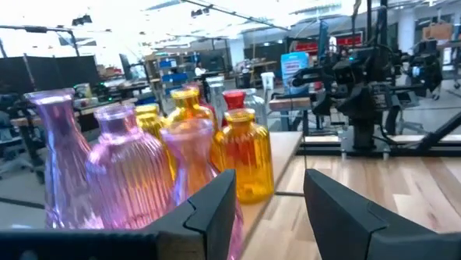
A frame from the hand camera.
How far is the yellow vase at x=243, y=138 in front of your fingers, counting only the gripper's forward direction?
14.7 centimeters

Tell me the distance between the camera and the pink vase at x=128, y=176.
18.9 centimeters

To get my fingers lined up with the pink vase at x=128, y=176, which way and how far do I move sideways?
left: 10.2 centimeters

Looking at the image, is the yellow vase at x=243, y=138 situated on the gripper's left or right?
left

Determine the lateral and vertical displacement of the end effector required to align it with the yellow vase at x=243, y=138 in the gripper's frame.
left: 1.8 centimeters and down: 3.5 centimeters

